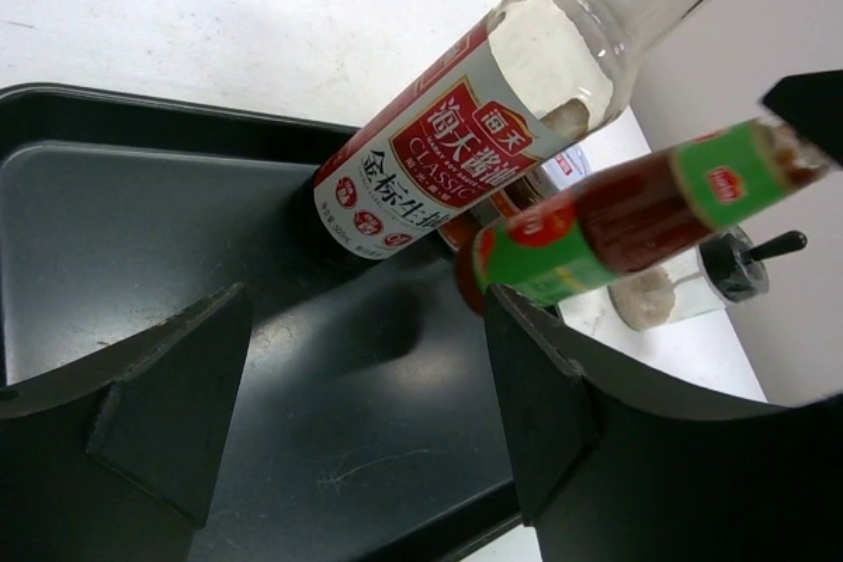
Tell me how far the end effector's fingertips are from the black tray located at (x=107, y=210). The gap is 15.7 cm.
